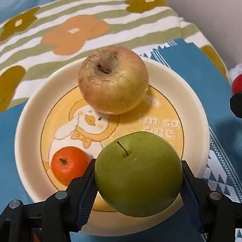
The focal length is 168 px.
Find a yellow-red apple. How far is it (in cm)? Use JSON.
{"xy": [113, 80], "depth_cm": 14.0}
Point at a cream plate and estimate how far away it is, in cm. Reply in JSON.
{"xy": [32, 117], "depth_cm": 16.2}
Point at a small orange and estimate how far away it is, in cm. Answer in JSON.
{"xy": [70, 164], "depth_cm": 13.0}
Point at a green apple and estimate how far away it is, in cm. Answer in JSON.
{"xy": [138, 173], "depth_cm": 7.5}
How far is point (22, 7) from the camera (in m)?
0.830
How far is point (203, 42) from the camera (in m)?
0.514
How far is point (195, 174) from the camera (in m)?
0.130
